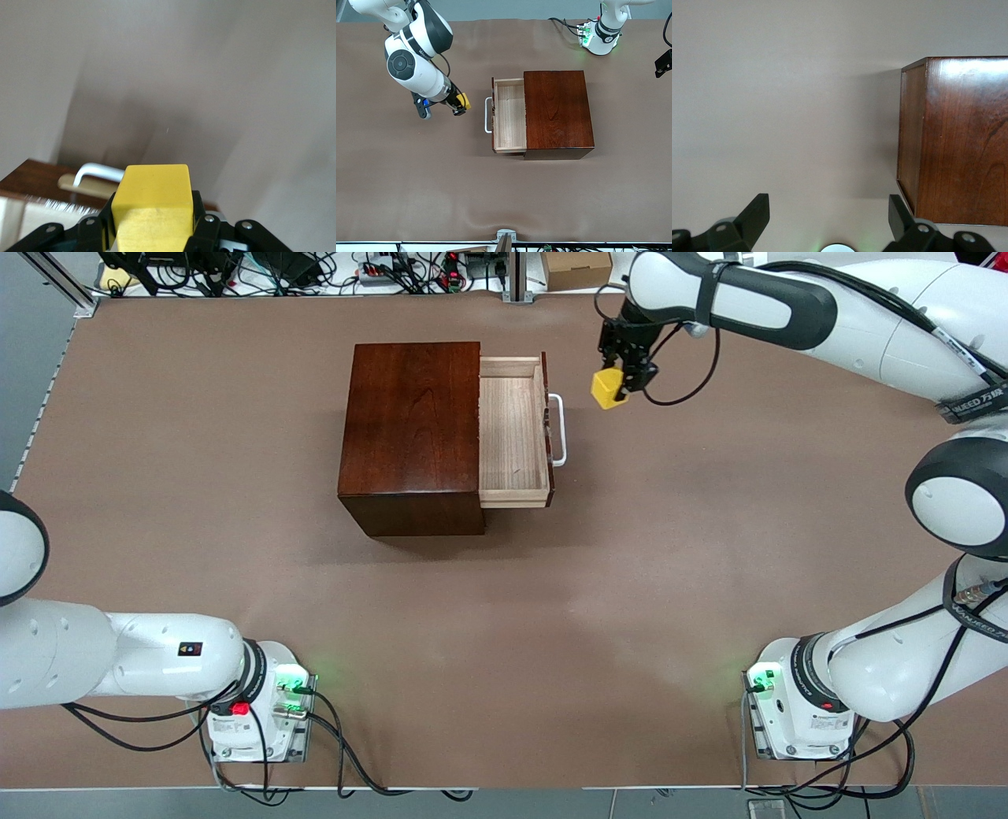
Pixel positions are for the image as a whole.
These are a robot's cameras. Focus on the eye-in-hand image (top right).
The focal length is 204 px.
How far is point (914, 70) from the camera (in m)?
0.450
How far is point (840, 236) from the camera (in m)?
0.689
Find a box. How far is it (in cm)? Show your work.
Position in the image: (955, 137)
Edges: (952, 56), (952, 222)
Size in the image = 222 - 56 = 166 px
Physical size ≈ 33.6 cm
Depth = focal length * physical size / size in the image = 204 * 33.6 / 166 = 41.3 cm
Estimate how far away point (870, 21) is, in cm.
55.9
